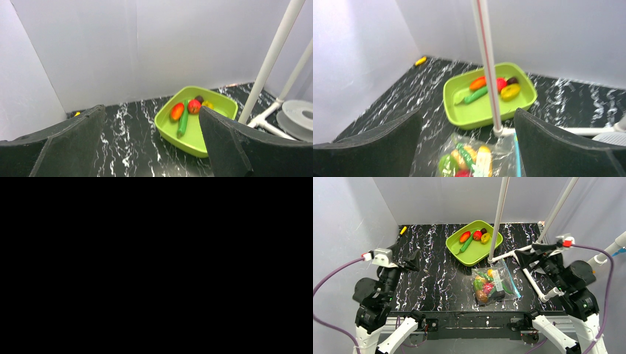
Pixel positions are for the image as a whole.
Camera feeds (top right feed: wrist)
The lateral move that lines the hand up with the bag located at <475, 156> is 19 millimeters right.
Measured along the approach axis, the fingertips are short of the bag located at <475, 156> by 69 millimeters.
